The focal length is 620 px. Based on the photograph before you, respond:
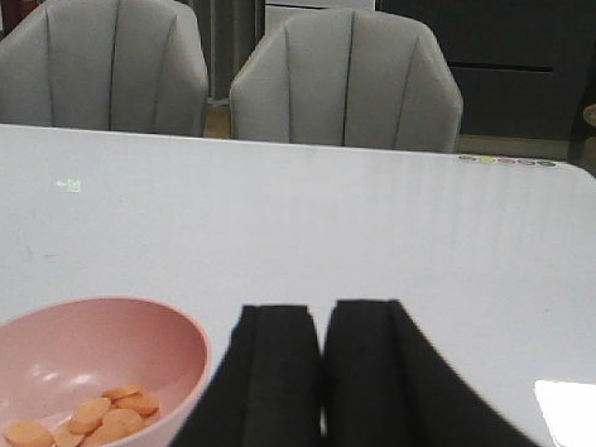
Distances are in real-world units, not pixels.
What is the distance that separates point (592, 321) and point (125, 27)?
1177mm

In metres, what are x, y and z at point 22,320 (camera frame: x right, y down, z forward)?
(-0.162, 0.056, 0.375)

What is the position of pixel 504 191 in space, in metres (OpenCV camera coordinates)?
(0.260, -0.041, 0.780)

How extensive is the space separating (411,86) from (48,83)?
786 mm

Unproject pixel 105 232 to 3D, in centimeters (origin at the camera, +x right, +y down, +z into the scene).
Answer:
(-19.0, 0.9, 62.1)

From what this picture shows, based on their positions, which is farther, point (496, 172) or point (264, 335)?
point (496, 172)

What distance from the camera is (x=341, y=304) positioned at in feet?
0.427

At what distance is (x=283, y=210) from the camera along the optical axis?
27.22 inches

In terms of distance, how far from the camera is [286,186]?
2.497ft

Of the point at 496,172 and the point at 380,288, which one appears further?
the point at 496,172

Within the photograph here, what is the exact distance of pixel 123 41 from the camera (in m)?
1.372

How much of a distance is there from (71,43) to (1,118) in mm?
218

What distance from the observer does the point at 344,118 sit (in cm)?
134.3

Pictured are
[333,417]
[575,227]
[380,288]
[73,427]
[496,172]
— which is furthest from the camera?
[496,172]

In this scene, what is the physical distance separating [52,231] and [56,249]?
0.132ft

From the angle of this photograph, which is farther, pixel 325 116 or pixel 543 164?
pixel 325 116

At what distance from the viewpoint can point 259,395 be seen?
9.5 cm

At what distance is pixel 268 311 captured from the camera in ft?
0.398

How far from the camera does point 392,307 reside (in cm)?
12.5

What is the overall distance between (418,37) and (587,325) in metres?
0.894

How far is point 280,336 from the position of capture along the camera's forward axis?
0.113 metres

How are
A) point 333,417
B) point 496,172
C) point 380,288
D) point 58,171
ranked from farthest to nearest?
point 496,172
point 58,171
point 380,288
point 333,417

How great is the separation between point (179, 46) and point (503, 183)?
790 millimetres
